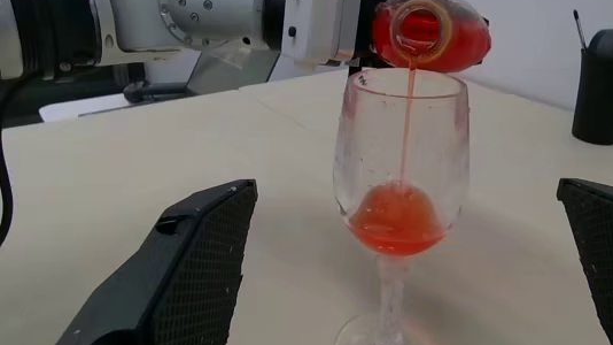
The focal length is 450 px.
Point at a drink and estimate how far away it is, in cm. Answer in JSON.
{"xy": [396, 221], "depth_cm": 21.9}
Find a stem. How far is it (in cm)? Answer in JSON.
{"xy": [392, 267], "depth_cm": 25.3}
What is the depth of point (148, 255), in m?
0.068
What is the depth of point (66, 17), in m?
0.264
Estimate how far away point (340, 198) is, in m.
0.235
